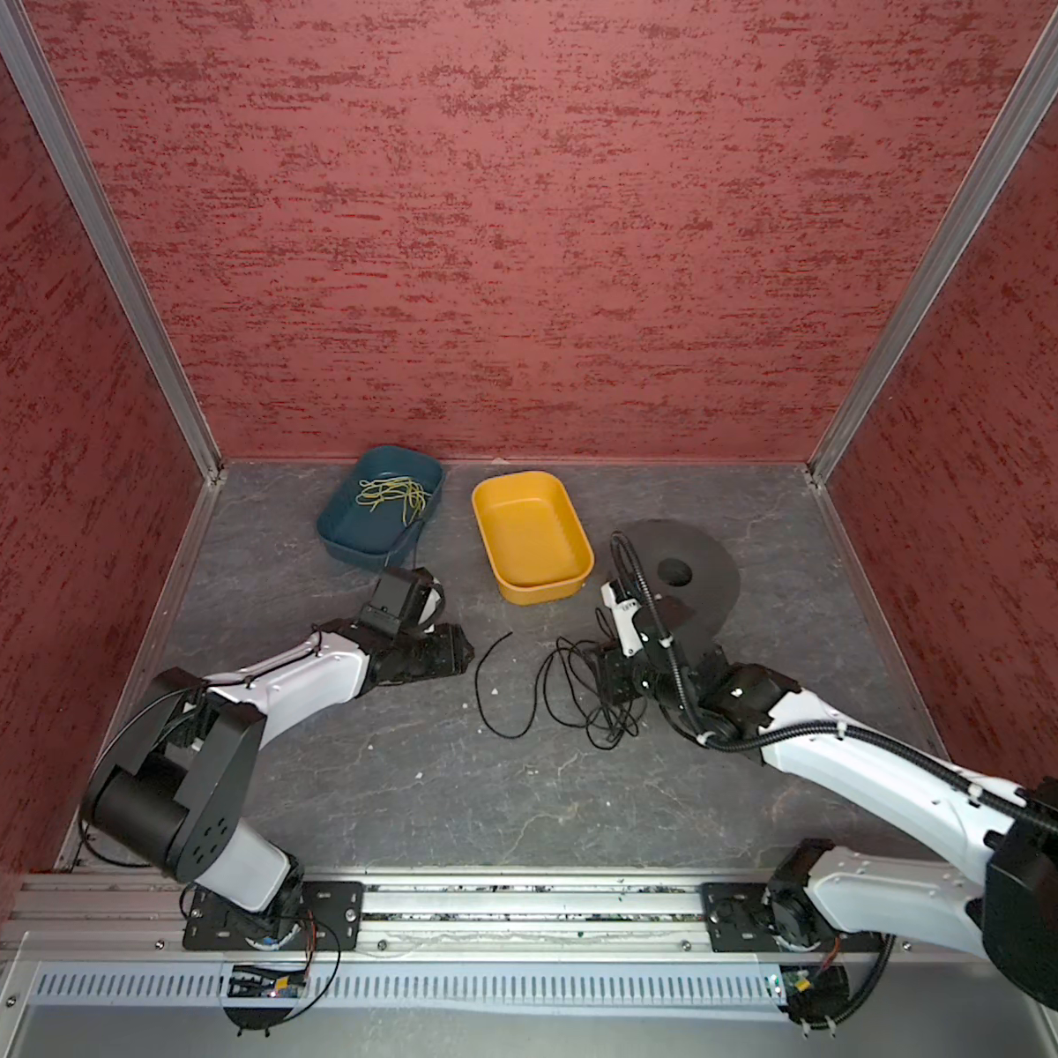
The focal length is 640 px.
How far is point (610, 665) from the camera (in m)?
0.74
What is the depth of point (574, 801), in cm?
84.5
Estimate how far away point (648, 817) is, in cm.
83.8
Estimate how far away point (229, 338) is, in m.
1.07
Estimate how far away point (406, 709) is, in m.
0.93
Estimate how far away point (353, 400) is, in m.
1.16
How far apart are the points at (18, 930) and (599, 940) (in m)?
0.68
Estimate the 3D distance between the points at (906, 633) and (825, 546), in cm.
18.8
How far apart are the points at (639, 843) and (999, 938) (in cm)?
42.5
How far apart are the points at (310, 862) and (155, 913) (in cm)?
18.9
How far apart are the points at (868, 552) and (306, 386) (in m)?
1.04
